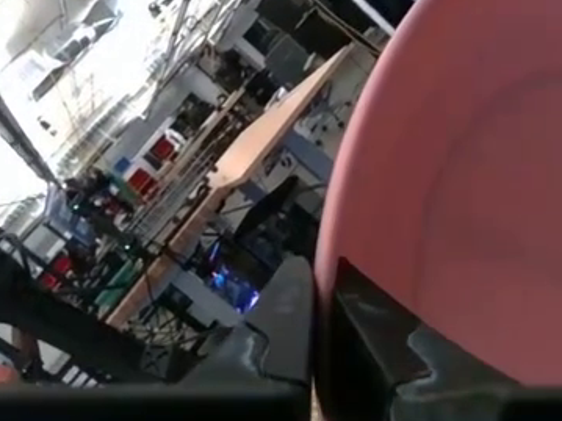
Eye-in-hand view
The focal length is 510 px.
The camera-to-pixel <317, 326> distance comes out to 0.090m.
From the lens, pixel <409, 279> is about 0.135m away.
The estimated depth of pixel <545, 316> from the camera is 0.158m.
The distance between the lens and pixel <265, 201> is 2.692m.
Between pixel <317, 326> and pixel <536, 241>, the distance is 0.098m.
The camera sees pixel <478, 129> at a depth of 0.149m.
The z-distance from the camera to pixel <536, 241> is 0.156m.
